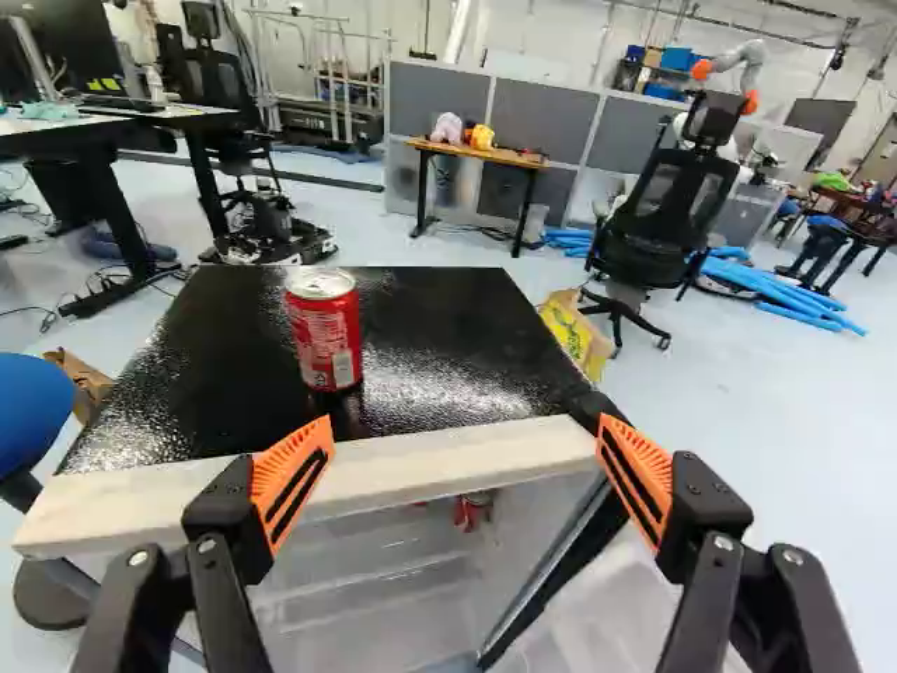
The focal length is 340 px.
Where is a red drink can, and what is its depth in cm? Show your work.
Position in the image: (323, 295)
Edges: (293, 331), (358, 326)
Span in pixels = sqrt((358 - 293)**2 + (331 - 326)**2) = 65 px
Physical span ~ 5.3 cm
Distance from the camera = focal length * physical span / span in pixels = 340 * 5.3 / 65 = 27.7 cm
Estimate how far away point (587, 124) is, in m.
2.618
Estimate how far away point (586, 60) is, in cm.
592.8
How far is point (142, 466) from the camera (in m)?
0.240
